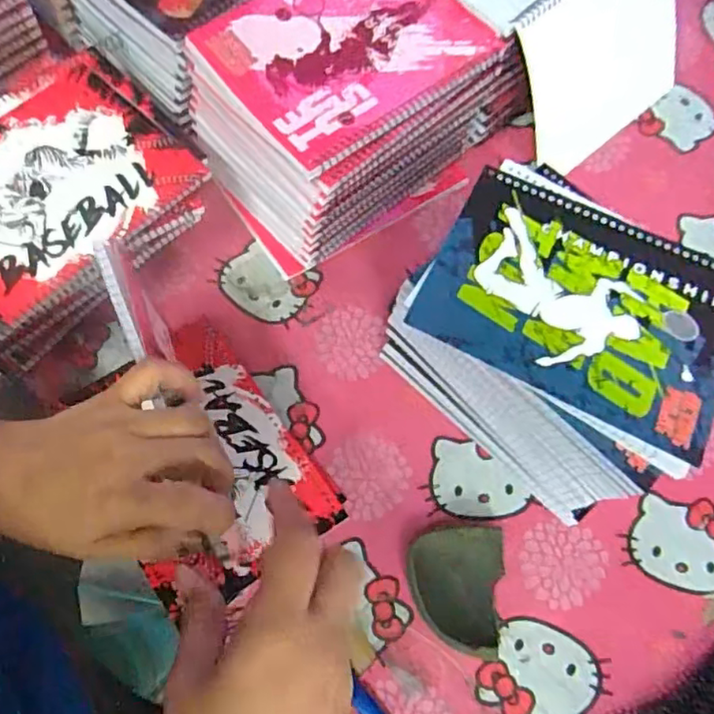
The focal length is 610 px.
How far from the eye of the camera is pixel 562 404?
1.338ft

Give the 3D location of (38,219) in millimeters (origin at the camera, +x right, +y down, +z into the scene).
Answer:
(-234, -99, 427)

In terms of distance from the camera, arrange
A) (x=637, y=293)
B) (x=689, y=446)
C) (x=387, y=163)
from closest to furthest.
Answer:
(x=689, y=446) < (x=637, y=293) < (x=387, y=163)

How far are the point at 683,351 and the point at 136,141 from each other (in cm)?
41.1

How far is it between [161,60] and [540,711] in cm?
57.8

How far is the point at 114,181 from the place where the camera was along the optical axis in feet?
1.490

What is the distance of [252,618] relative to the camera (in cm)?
22.6

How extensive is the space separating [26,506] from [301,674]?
0.151 metres

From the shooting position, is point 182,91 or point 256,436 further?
point 182,91

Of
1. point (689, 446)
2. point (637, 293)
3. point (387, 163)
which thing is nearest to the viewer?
point (689, 446)

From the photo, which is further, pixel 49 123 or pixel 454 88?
pixel 454 88

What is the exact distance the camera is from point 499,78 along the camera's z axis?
0.557m

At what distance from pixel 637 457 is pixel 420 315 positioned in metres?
0.158

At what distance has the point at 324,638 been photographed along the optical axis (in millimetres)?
239

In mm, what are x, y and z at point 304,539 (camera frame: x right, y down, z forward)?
(-24, 79, 256)

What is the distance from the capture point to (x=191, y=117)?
21.01 inches

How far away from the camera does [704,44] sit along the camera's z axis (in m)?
0.708

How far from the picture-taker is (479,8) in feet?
1.784

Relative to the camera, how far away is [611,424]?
1.331 ft

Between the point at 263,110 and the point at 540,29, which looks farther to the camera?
the point at 540,29

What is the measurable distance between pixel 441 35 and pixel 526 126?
0.157 m

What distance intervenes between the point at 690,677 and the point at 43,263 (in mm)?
540

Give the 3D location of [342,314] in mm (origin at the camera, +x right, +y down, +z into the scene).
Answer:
(-17, -34, 534)
